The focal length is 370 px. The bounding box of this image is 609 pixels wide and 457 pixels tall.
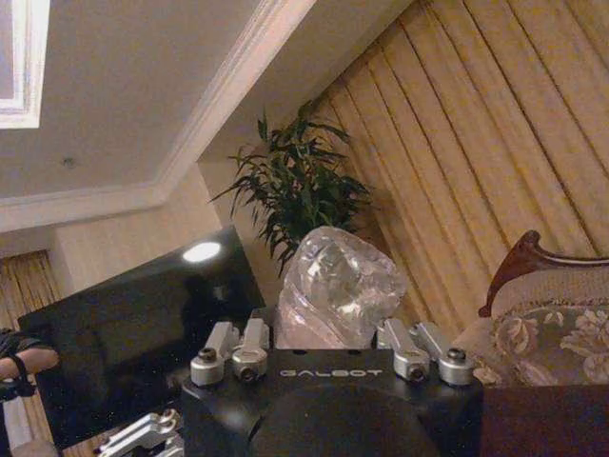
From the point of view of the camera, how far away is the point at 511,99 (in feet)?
6.375

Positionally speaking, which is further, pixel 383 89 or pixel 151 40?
pixel 383 89

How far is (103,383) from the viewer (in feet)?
7.037

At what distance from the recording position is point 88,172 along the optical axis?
9.285 feet

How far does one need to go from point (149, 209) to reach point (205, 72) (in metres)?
1.579

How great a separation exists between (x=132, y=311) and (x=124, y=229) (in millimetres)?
1134

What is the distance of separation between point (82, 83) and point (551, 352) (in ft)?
8.028

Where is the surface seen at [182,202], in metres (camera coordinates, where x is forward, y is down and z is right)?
(3.219, -0.254, -1.021)

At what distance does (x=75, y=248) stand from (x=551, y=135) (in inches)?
133.21

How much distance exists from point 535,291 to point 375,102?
1603 millimetres

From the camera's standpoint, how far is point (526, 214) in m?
2.016

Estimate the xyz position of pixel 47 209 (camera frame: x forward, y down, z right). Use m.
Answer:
(2.900, -0.171, -1.988)

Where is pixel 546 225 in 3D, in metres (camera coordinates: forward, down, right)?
(1.958, -0.035, 1.306)

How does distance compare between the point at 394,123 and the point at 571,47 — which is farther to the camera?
the point at 394,123

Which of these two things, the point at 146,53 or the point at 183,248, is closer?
the point at 146,53

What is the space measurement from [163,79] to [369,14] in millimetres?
1261

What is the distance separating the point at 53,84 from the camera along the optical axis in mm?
1879

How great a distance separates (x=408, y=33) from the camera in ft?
7.456

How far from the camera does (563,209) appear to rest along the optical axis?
1883 mm

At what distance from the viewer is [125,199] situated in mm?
3279

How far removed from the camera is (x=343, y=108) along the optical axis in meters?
2.757
